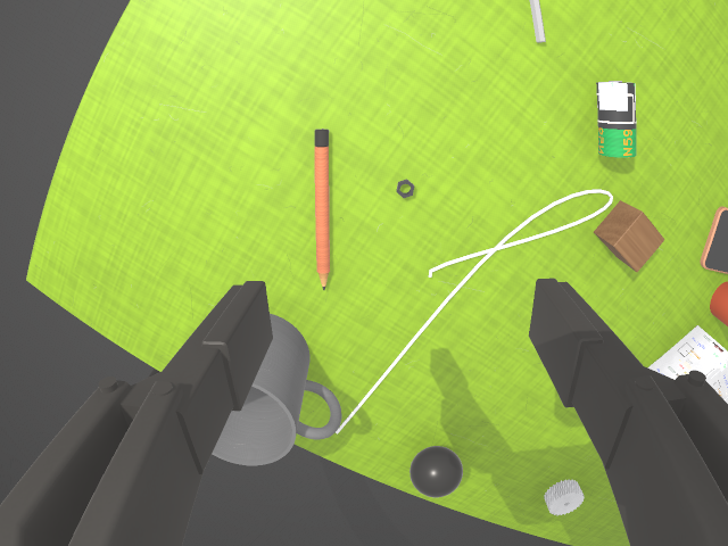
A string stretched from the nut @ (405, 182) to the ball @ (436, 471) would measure 281 mm.
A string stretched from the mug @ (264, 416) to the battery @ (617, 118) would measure 396 mm.
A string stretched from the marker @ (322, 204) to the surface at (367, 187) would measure 39 mm.
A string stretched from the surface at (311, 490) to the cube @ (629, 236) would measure 1837 mm.
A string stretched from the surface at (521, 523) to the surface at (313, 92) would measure 587 mm.
